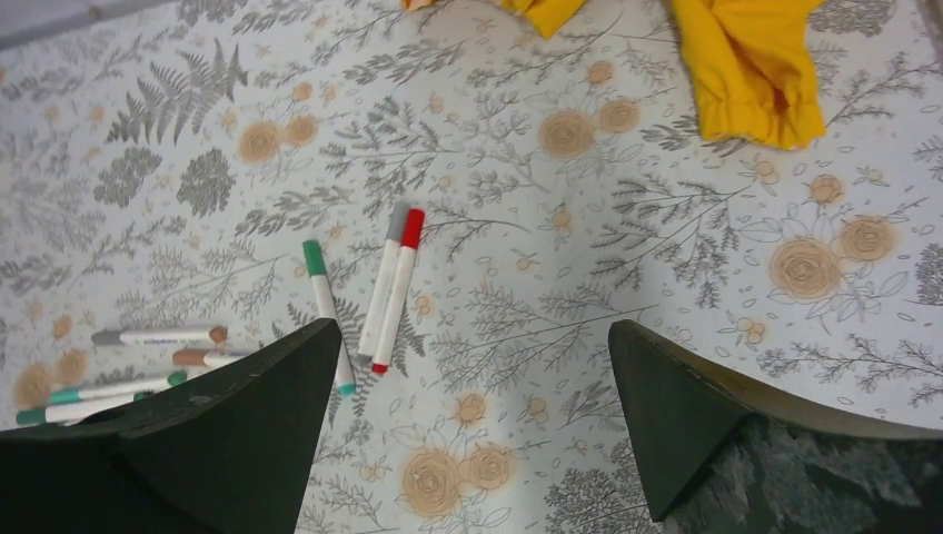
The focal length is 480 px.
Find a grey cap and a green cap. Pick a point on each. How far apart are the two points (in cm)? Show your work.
Grey cap: pixel (400, 210), depth ≈ 36.5 cm
Green cap: pixel (313, 247), depth ≈ 37.5 cm
Gap across the image ≈ 7.5 cm
Depth gap = 37.5 − 36.5 = 1.0 cm
Distance = √(gap across the image² + depth gap²) = √(7.5² + 1.0²) = 7.6 cm
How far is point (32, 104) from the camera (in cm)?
48.9
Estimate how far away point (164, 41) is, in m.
0.469
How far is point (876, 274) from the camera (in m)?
0.294
